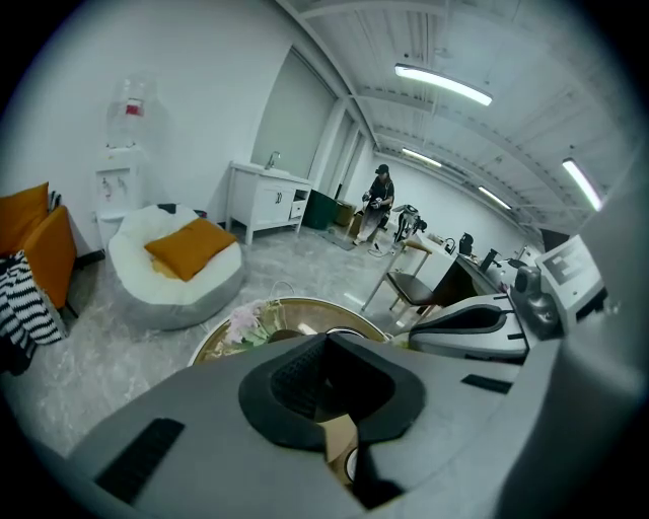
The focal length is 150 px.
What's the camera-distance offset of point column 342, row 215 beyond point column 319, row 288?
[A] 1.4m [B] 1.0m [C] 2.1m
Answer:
C
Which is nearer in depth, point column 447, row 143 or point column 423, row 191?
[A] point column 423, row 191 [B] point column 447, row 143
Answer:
B
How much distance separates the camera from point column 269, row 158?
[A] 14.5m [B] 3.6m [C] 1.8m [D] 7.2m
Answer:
C
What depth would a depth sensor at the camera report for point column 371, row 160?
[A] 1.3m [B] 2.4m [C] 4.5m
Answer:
C
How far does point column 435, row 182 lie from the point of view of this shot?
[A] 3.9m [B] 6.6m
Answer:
A
